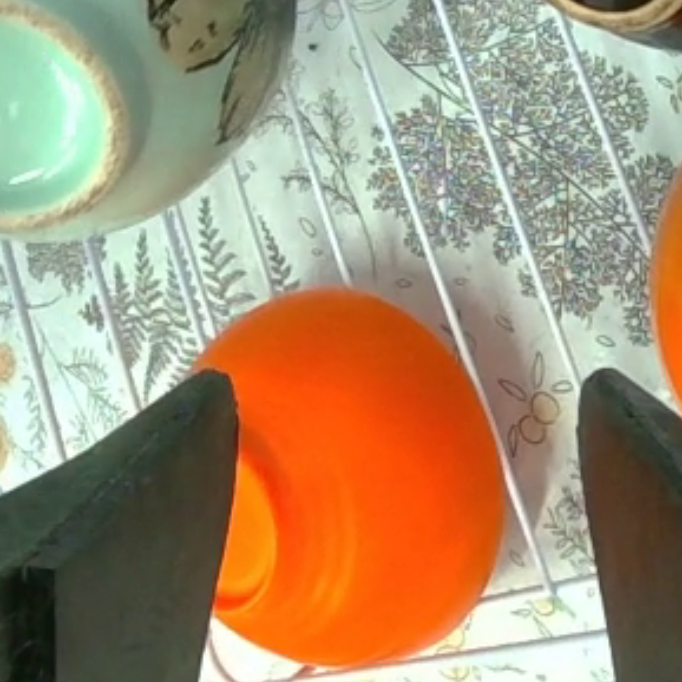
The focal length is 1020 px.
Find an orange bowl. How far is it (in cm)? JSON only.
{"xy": [357, 477], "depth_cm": 25.8}
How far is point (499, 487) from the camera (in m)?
0.278
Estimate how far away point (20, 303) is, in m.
0.447
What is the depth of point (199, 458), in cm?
12.3
